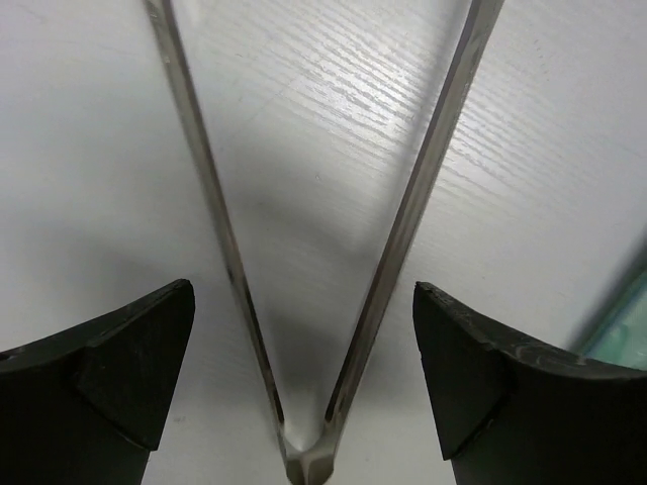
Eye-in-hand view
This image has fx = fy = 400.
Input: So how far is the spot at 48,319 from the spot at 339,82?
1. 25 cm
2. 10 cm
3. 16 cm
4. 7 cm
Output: 3
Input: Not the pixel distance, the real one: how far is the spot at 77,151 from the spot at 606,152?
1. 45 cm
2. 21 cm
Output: 2
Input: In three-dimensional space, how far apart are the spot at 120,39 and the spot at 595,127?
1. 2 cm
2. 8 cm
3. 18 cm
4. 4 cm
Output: 3
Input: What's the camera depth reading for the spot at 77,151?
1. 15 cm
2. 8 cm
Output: 1
